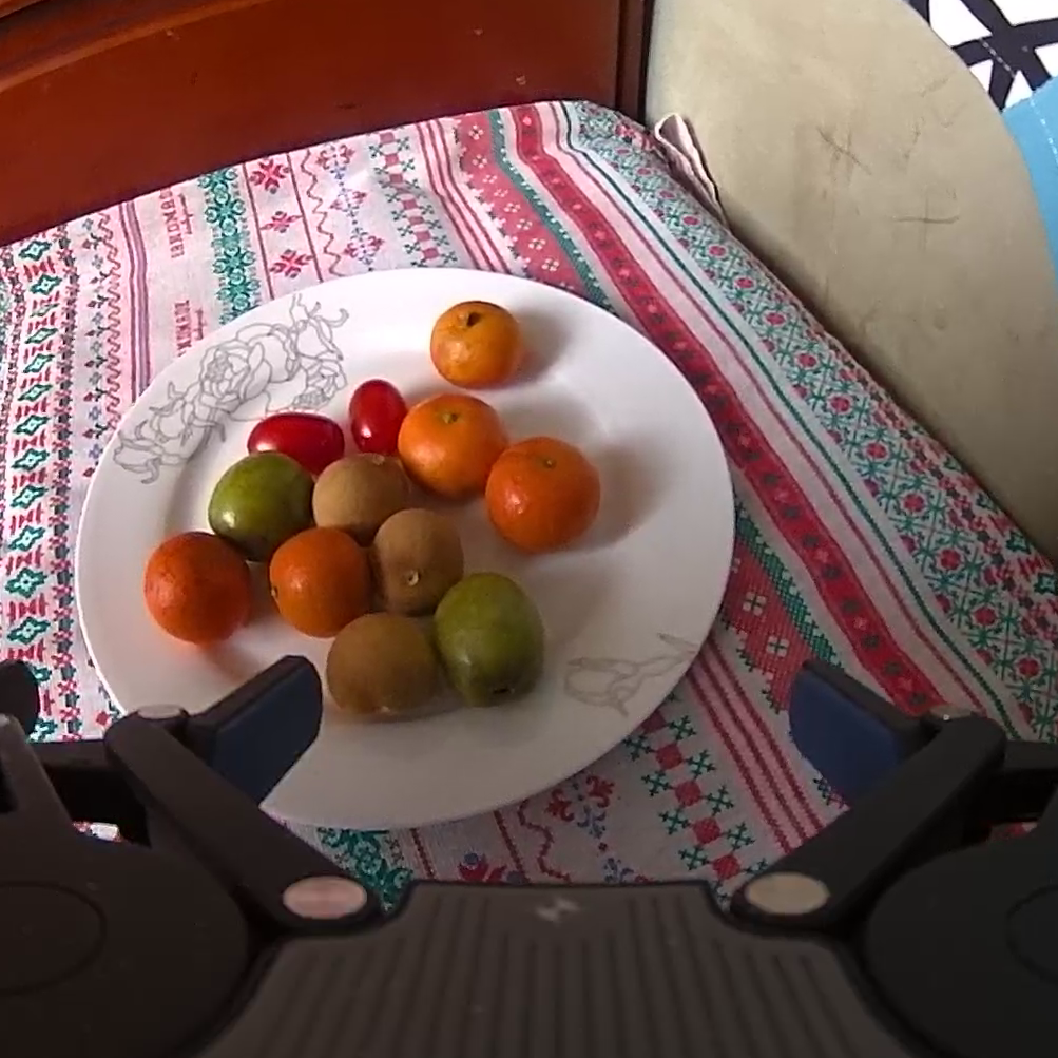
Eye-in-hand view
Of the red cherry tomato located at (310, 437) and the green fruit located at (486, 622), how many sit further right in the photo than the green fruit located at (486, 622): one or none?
None.
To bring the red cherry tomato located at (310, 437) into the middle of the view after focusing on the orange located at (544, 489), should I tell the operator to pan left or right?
Left.
